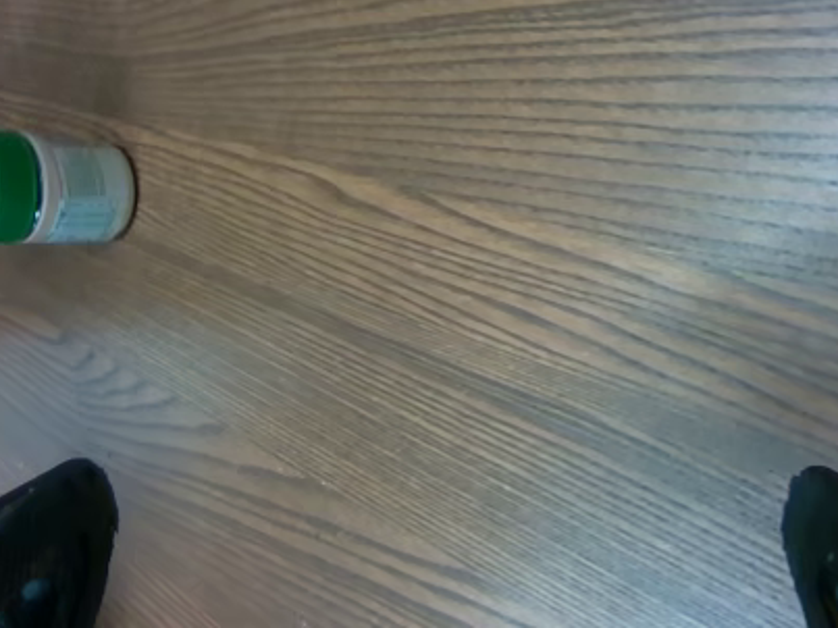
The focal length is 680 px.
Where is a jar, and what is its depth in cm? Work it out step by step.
Pixel: (38, 190)
Endpoints: (38, 136), (38, 242)
Apparent size = 242 − 136 = 106 px
True size ≈ 6.2 cm
Distance from the camera = focal length × true size / apparent size = 680 × 6.2 / 106 = 39.8 cm
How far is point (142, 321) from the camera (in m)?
0.44
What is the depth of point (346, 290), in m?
0.34
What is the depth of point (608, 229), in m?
0.27
